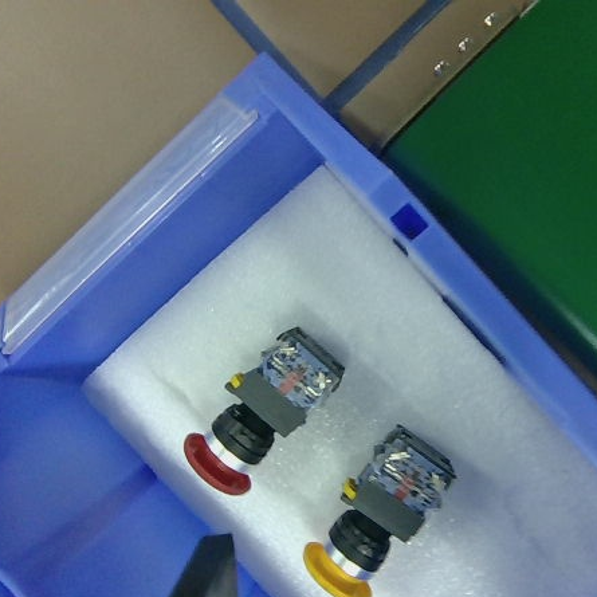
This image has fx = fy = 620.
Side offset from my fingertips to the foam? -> 0.054 m right
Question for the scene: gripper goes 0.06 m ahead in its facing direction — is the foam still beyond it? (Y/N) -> Y
